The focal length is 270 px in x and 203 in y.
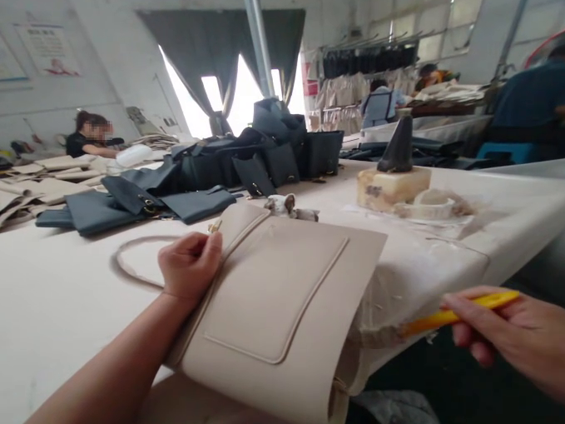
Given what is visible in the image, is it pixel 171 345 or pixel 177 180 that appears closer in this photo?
pixel 171 345

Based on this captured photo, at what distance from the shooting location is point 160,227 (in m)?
0.720

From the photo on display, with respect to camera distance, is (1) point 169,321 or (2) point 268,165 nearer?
(1) point 169,321

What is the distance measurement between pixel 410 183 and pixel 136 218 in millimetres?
728

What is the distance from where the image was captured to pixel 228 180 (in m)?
1.046

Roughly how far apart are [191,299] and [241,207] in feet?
0.665

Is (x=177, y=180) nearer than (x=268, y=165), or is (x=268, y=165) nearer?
(x=268, y=165)

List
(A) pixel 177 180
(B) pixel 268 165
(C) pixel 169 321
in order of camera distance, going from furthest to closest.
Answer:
1. (A) pixel 177 180
2. (B) pixel 268 165
3. (C) pixel 169 321

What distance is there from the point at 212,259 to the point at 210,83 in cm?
774.2

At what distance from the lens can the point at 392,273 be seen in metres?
0.413

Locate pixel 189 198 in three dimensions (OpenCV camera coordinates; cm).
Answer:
(-28.9, -5.4, 80.6)

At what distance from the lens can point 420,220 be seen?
580 mm

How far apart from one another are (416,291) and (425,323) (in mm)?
125

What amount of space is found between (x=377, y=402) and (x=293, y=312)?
0.959 m

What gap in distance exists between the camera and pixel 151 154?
5.847 feet

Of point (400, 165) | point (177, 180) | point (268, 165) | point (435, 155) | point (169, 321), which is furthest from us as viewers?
point (435, 155)

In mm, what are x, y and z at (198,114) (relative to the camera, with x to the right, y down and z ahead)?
(-2090, -3146, 6822)

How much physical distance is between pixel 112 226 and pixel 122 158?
1.088 metres

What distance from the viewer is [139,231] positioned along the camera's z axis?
70.8 centimetres

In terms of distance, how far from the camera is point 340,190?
86.0 cm

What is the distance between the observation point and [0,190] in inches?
40.43

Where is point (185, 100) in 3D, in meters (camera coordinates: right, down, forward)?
(-2.312, -3.431, 6.563)

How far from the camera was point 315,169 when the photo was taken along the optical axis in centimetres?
98.9
